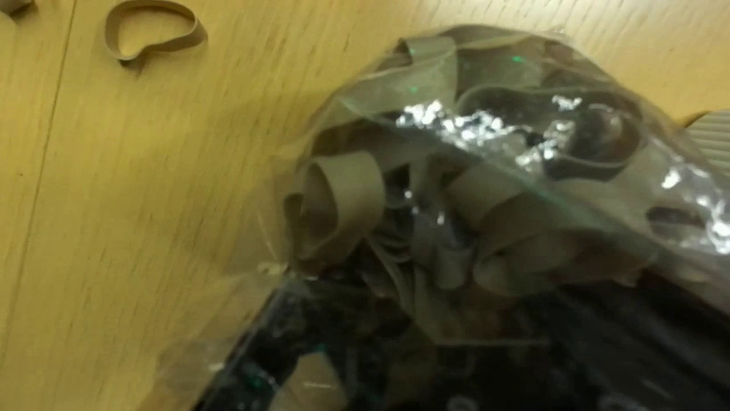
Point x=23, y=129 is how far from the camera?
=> About 9.4 in.
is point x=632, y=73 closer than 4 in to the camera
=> No.
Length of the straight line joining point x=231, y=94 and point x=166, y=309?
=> About 5.8 in.
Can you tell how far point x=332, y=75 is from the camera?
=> About 9.3 in.
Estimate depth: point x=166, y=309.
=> About 10.9 in.
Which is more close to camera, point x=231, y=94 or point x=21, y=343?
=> Point x=231, y=94.
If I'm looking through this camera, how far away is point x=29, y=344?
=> About 11.0 in.
